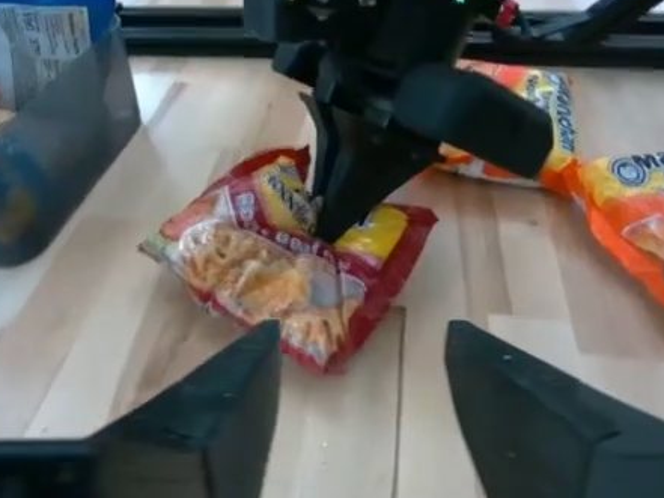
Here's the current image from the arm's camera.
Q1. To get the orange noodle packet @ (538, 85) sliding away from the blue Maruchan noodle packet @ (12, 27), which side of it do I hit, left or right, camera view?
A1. left

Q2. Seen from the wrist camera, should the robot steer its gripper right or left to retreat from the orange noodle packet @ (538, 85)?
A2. left

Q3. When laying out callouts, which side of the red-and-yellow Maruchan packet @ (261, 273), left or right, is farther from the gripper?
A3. left

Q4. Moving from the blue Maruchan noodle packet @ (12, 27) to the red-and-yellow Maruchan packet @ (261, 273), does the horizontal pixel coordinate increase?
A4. yes

